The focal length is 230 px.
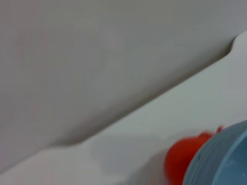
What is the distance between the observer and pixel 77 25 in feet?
0.765

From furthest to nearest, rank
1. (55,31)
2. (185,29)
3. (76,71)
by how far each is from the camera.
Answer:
1. (185,29)
2. (76,71)
3. (55,31)

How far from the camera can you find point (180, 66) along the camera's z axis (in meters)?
0.401

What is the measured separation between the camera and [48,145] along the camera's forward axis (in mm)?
349

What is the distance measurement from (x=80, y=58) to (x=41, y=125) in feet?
0.363

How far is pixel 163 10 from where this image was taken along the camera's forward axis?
28.3cm

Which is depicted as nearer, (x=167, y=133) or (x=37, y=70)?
(x=37, y=70)

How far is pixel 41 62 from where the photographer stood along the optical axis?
0.240 meters

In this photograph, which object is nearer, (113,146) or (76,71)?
(76,71)

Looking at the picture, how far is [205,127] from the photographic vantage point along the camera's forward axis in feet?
1.115

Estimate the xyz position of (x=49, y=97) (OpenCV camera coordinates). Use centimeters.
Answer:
(-8.5, 0.5, 28.2)

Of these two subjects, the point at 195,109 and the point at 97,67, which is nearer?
the point at 97,67

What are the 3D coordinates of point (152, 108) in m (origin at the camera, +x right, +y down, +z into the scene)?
(0.050, 0.024, 0.367)

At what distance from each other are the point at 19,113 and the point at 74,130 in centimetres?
10.2

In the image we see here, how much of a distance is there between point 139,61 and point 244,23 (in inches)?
9.13

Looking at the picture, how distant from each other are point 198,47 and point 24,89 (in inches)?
10.98

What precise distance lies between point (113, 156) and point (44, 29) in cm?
19.4

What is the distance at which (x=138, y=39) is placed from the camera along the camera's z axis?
0.296m

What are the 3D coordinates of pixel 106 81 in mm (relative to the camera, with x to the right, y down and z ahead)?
(-20, -17, 319)

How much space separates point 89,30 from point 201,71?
0.233 meters

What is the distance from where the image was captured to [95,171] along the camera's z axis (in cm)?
31.9

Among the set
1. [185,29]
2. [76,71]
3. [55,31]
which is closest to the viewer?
[55,31]

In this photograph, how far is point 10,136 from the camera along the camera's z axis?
0.294 meters
